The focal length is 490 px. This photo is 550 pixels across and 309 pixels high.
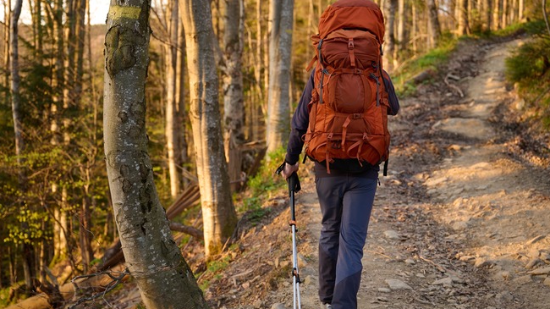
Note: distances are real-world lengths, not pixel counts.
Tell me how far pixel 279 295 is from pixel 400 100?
30.3ft

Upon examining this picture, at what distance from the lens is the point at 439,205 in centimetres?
711

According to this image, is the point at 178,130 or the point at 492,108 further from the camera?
the point at 178,130

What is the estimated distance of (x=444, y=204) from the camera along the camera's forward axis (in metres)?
7.12

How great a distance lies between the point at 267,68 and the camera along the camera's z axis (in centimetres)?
2423

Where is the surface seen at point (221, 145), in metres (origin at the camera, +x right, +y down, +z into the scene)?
(-0.72, -0.13, 6.55)

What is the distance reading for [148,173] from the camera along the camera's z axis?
326 cm

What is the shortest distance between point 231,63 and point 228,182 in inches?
209

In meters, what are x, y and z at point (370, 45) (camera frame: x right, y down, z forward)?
(0.65, -0.74, 3.31)

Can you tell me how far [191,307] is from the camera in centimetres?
342

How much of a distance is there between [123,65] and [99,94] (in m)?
12.5

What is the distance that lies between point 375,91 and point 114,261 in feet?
21.5

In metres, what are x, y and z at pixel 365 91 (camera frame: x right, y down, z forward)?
(0.62, -0.42, 3.29)

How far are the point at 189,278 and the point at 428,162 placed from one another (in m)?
6.44

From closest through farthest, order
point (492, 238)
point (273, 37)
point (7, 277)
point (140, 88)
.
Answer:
1. point (140, 88)
2. point (492, 238)
3. point (273, 37)
4. point (7, 277)

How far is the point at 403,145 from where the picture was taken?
9717 mm

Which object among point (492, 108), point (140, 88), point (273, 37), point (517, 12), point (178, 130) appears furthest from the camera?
point (517, 12)

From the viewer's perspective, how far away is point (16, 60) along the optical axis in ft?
43.8

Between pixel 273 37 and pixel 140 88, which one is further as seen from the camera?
pixel 273 37

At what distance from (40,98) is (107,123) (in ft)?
44.4

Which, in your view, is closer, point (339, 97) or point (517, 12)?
point (339, 97)

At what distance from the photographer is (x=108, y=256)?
8968 mm

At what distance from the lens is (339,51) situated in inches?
130
